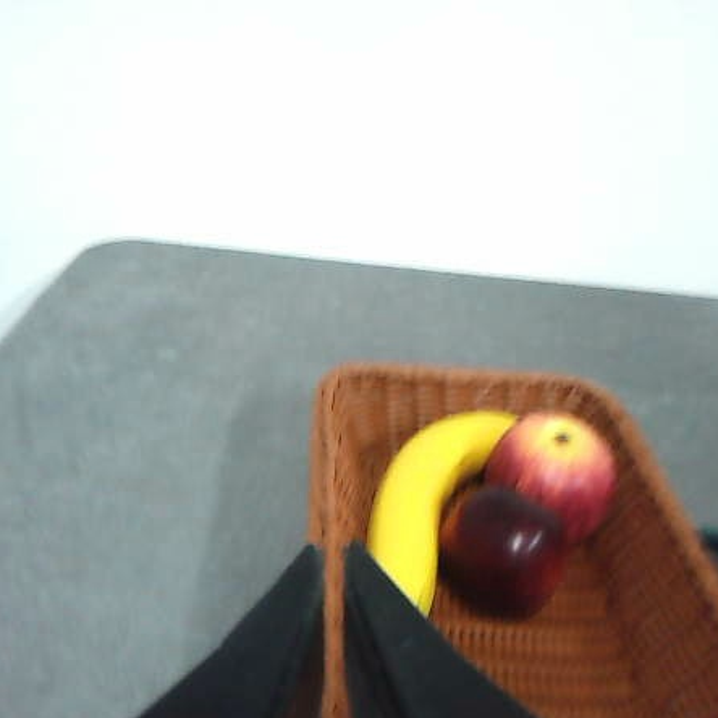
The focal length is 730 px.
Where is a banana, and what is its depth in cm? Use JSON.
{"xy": [427, 494], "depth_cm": 40.0}
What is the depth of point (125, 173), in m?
0.72
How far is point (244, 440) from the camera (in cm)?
50.6
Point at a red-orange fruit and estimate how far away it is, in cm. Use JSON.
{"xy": [552, 469], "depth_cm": 39.0}
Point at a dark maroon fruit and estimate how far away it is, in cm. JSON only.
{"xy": [503, 552], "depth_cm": 35.4}
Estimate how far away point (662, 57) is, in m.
0.63
